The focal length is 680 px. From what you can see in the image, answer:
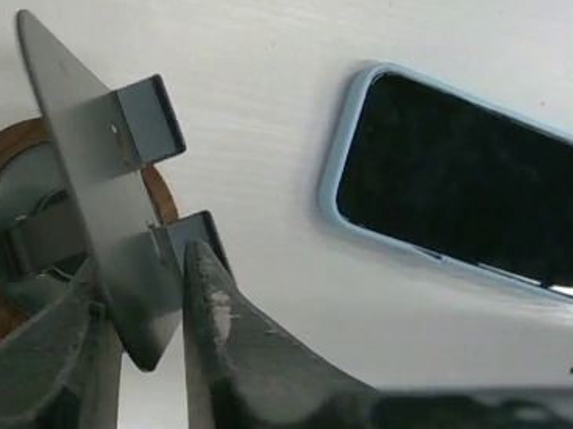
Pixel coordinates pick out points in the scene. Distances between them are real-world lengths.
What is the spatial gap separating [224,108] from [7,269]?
0.11 m

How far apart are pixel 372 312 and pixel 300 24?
133 millimetres

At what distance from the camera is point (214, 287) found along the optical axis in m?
0.11

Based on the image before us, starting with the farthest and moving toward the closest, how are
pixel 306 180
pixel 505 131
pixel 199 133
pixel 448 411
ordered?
1. pixel 505 131
2. pixel 306 180
3. pixel 199 133
4. pixel 448 411

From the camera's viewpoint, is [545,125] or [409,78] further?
[545,125]

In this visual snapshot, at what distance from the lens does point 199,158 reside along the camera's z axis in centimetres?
28.1

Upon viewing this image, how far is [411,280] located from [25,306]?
0.18 m

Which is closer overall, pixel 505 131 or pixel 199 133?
pixel 199 133

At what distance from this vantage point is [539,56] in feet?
1.13

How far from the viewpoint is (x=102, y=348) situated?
9.4 cm

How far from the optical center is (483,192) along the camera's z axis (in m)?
0.32

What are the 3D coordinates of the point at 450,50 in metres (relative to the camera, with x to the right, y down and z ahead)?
(0.073, -0.076, 0.324)

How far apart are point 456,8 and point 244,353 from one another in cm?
27.5

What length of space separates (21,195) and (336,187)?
132 millimetres

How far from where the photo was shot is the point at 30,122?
0.23 m

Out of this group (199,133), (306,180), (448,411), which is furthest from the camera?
(306,180)

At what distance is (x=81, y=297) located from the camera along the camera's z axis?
10.6cm

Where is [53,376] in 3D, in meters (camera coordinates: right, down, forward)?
(-0.027, 0.019, 0.076)

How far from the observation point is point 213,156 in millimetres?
284

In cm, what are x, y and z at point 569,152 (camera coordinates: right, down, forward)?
(12.9, -3.0, 34.1)

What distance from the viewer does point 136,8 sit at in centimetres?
26.5

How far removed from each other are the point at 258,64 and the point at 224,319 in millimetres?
205
